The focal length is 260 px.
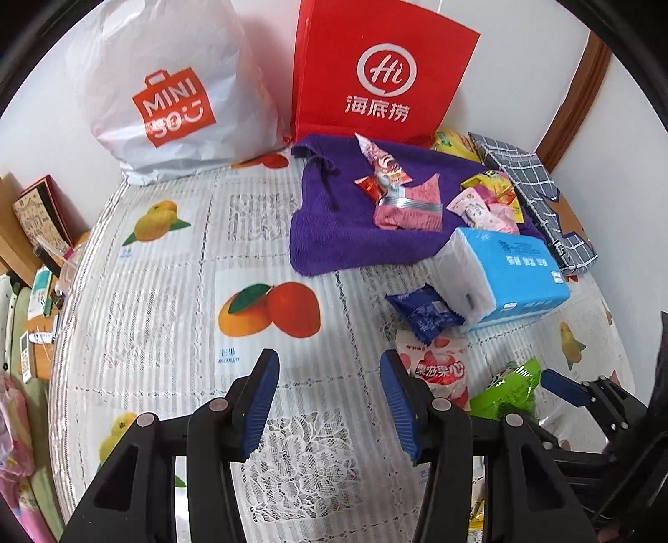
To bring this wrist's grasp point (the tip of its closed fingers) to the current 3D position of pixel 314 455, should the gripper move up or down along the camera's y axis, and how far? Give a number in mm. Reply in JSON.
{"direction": "down", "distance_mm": 75}

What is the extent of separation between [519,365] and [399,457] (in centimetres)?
16.2

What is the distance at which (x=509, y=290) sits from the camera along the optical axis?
177 millimetres

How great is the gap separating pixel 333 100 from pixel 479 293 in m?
0.304

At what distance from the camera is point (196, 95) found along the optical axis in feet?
0.645

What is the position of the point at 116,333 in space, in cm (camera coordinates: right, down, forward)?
(-18.7, 3.7, 16.5)

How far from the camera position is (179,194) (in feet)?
0.869

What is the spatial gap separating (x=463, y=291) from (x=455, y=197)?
0.203 m

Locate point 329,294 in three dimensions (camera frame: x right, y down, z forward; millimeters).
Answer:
(0, 3, 218)

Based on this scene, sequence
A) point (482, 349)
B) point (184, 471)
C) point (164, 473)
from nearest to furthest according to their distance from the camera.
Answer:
point (164, 473)
point (184, 471)
point (482, 349)

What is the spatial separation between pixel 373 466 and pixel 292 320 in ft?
0.416

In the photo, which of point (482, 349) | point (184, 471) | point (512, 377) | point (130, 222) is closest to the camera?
point (184, 471)

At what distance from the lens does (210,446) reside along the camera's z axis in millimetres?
55

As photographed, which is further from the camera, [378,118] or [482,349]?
[378,118]

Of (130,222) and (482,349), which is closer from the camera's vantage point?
(482,349)

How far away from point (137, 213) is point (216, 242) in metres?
0.133

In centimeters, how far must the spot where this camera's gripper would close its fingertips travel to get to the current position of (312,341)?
6.4

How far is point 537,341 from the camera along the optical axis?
22.2cm

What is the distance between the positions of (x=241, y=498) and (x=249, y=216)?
0.257 m

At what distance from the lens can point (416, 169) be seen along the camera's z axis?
359 millimetres

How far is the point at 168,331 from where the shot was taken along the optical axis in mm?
177

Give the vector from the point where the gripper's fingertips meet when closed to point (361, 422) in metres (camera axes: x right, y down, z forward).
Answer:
(0.023, 0.058, 0.033)

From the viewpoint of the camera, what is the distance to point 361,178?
320 mm

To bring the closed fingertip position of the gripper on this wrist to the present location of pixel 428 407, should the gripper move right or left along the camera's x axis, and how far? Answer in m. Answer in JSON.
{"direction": "right", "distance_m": 0.033}

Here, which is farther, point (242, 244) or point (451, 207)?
point (451, 207)

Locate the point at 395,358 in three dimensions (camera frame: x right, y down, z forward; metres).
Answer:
(0.029, 0.029, 0.106)

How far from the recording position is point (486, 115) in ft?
1.294
